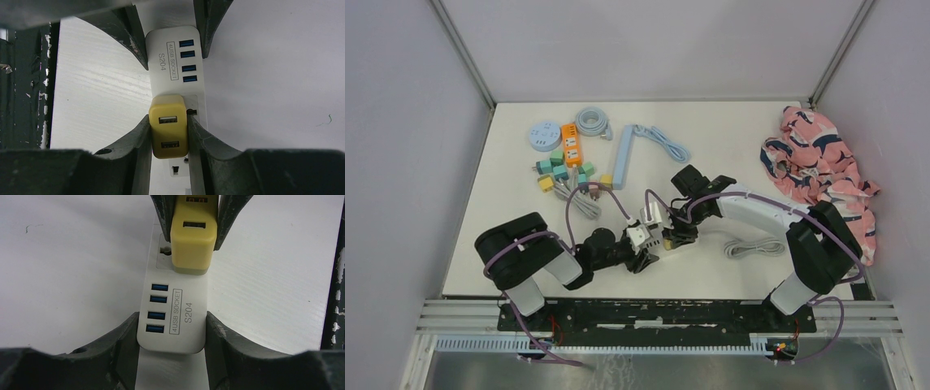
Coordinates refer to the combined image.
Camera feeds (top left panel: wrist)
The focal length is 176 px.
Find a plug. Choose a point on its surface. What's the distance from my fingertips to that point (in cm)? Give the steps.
Where the fingertips would meet: pixel (169, 117), depth ≈ 15.0 cm
Plug: pixel (167, 122), depth ≈ 12.0 cm
Ahead = object depth − fingertip depth = 12.0 − 15.0 = -3.0 cm
Right of the fingertips ≈ -0.1 cm
Down from the fingertips ≈ 0.0 cm
Distance = √(ahead² + right² + down²) = √((-3.0)² + (-0.1)² + 0.0²) = 3.0 cm
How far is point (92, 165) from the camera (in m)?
0.038
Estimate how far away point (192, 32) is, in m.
0.149
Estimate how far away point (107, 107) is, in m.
0.202
